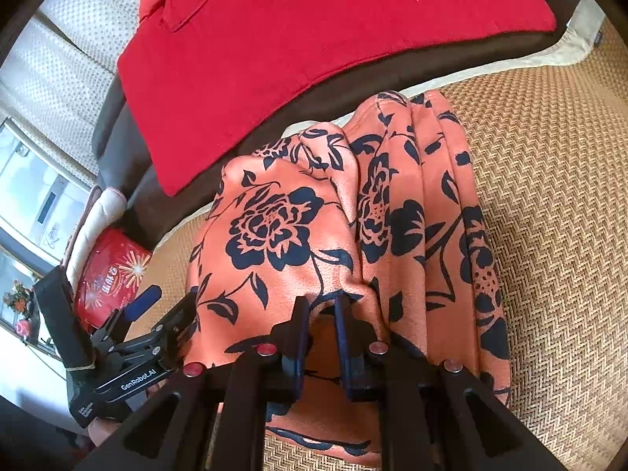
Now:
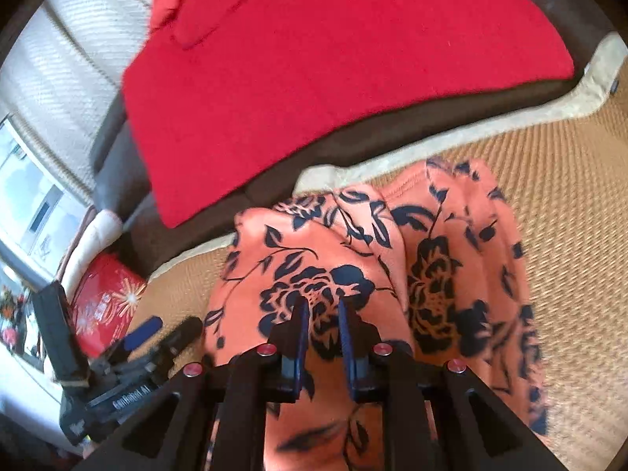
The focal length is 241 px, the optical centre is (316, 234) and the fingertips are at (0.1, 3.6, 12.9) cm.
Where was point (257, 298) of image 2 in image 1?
[228, 226]
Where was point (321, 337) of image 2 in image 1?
[274, 249]
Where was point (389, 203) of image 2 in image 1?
[349, 137]
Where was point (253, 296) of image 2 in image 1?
[225, 225]
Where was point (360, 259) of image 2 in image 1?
[315, 182]
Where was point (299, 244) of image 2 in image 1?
[268, 179]
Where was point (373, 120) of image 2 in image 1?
[347, 76]
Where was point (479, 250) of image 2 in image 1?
[419, 159]
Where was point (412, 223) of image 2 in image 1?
[366, 149]
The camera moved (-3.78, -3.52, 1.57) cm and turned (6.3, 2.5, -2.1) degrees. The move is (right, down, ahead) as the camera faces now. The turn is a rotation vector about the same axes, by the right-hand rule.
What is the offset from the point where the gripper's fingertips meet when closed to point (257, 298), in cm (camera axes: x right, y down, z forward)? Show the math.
Match in image 1: (228, 226)
Lens distortion: too large to triangulate
Depth by eye ~ 15.7 cm
Right of the camera ~ -4.0 cm
Down from the camera ~ 4.4 cm
From the fingertips = (right, down, depth) - fingertips = (-4.0, 4.4, 15.7) - (0.1, 3.6, 12.9) = (-4.1, 0.8, 2.8) cm
Between the fingers? no
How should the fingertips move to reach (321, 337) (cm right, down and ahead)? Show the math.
Match in image 1: (274, 249)
Lens distortion: too large to triangulate
Depth by eye ~ 12.4 cm
Right of the camera ~ 0.3 cm
Down from the camera ~ 5.7 cm
From the fingertips = (right, down, depth) - fingertips = (0.3, 5.7, 12.4) - (0.1, 3.6, 12.9) = (0.2, 2.1, -0.5) cm
Between the fingers? no
